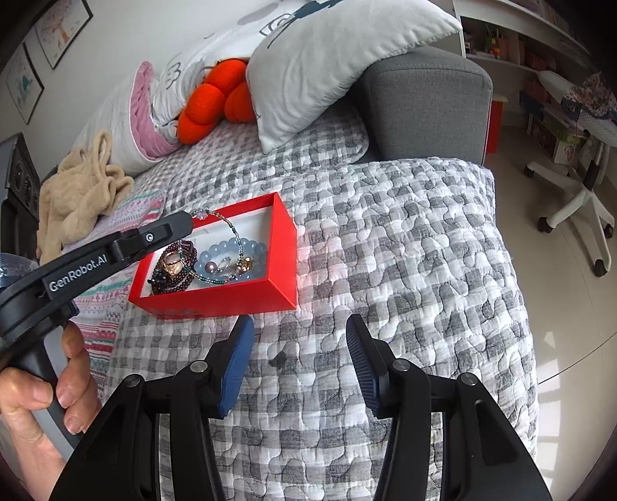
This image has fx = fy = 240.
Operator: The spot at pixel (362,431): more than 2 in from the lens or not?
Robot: Yes
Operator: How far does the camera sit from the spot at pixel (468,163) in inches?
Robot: 10.2 in
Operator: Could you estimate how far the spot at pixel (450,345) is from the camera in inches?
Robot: 5.7 in
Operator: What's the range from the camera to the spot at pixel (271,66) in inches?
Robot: 11.5 in
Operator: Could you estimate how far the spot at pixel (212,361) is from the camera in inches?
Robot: 3.1 in
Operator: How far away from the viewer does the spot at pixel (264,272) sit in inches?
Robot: 7.2 in
